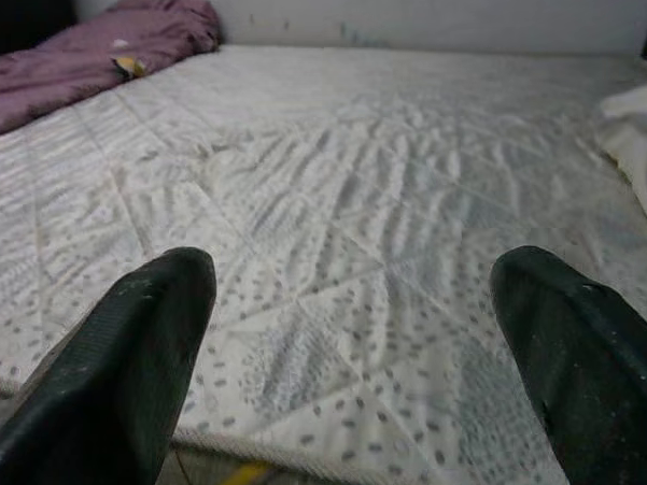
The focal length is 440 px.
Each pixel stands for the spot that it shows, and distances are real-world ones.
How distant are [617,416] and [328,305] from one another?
0.319 meters

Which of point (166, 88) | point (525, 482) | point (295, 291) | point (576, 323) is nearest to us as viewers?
point (576, 323)

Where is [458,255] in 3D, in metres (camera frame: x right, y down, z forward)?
(0.135, 0.013, 0.440)

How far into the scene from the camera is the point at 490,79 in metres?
1.030

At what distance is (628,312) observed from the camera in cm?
6.7

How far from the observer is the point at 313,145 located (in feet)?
2.266

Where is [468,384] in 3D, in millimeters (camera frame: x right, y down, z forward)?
(102, 100, 307)

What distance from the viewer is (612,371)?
6.2cm

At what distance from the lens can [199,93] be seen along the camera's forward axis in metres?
0.970

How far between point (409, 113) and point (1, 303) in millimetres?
685

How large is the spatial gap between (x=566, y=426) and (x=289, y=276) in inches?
13.62

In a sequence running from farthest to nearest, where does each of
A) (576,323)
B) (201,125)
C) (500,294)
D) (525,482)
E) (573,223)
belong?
(201,125) → (573,223) → (525,482) → (500,294) → (576,323)

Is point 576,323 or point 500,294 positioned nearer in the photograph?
point 576,323

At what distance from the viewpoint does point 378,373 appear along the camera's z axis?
0.316m

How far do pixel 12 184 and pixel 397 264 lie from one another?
53.9 cm

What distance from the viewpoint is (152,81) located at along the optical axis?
106.9 centimetres

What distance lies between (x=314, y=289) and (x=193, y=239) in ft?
0.515

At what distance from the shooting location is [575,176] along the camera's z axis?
597 millimetres

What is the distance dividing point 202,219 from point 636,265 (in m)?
0.458

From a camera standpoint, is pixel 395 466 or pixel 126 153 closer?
pixel 395 466

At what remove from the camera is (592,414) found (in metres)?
0.066

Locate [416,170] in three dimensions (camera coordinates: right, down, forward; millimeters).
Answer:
(129, -100, 613)

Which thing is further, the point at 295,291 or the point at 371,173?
the point at 371,173
